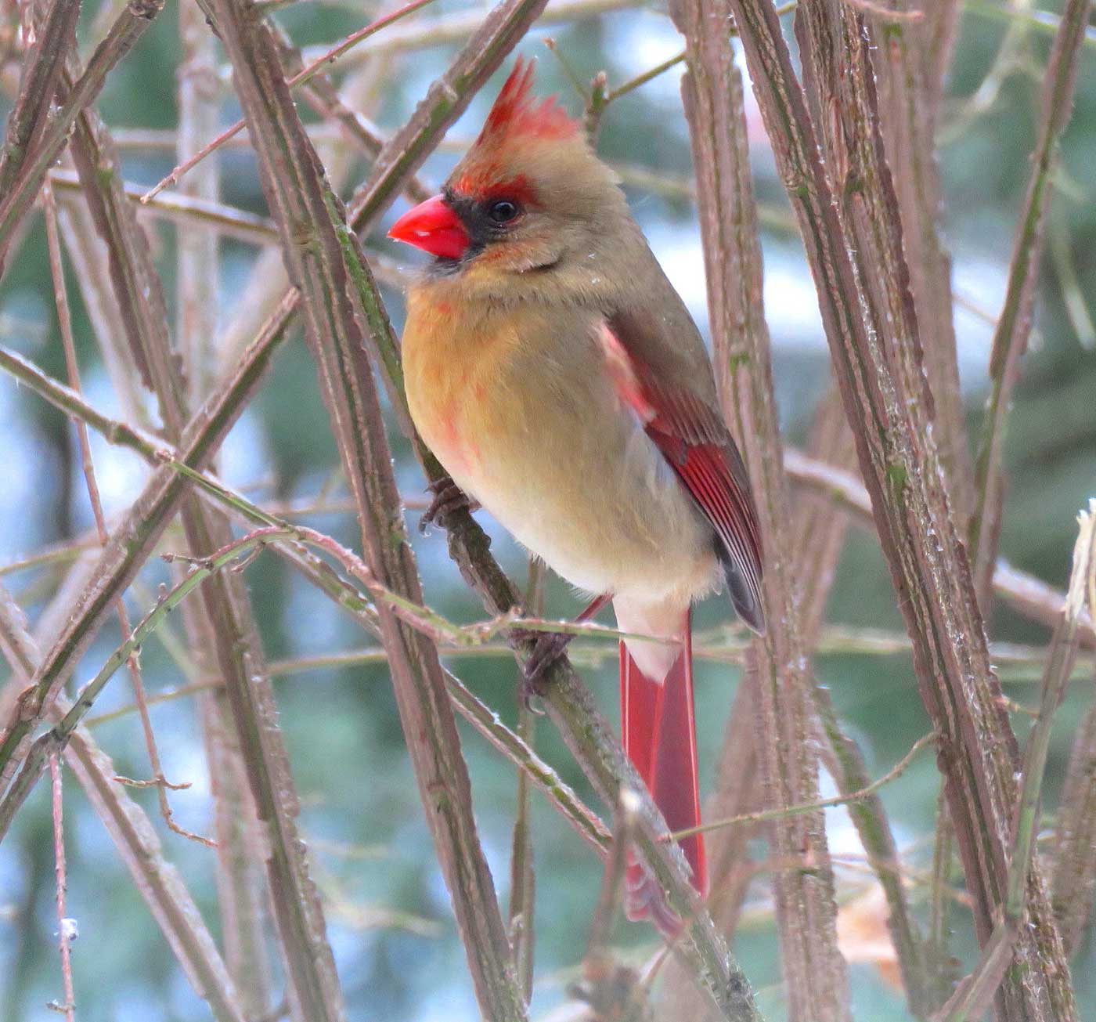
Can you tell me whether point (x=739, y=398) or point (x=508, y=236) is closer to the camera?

Point (x=739, y=398) is closest.

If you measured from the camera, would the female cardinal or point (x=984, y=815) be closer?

Point (x=984, y=815) is the nearer one.

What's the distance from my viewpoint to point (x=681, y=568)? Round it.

It's 0.59 metres away.

